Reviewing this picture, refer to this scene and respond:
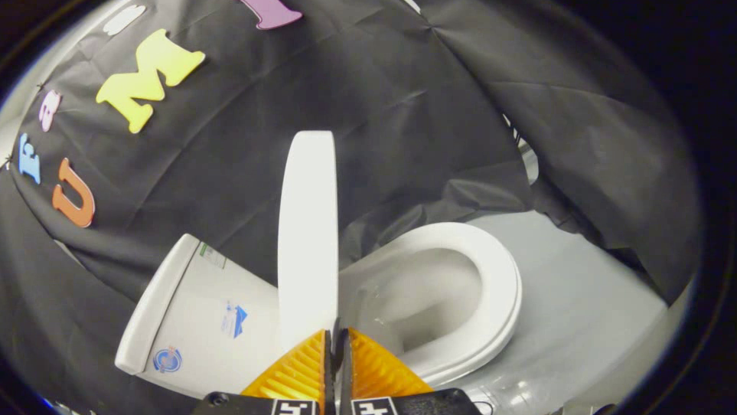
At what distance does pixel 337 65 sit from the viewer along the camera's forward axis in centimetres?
74.6

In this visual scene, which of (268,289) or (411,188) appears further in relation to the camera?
(411,188)

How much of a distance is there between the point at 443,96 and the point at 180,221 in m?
1.183

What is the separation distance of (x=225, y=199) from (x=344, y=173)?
499 millimetres

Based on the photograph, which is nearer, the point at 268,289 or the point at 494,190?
the point at 268,289

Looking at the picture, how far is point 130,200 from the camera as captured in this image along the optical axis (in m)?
0.634

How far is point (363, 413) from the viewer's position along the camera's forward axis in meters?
0.050

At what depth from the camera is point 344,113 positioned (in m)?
0.872

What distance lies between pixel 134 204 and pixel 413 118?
1.204 m

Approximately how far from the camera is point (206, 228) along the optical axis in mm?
863

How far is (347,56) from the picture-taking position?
2.404ft

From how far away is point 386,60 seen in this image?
750 millimetres

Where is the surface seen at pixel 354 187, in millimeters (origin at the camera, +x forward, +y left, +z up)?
(1065, 58, 97)

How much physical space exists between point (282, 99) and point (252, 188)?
41.0 centimetres

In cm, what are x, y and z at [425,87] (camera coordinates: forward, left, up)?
(82.3, -23.0, 53.1)

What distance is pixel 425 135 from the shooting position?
3.185ft

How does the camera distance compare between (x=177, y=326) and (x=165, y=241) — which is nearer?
(x=177, y=326)

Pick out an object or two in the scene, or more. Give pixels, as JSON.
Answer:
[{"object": "smooth light-grey floor", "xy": [575, 299]}]
